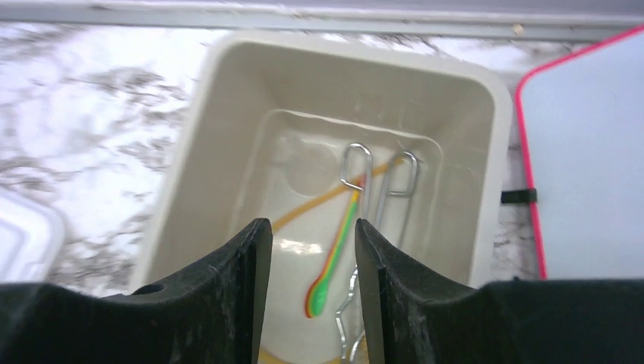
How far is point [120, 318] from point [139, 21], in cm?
49.4 cm

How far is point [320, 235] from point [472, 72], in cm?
20.6 cm

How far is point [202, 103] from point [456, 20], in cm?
31.9 cm

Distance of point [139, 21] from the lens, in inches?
16.8 in

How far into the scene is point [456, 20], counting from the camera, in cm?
38.7 cm

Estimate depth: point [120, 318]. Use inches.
1.8 in

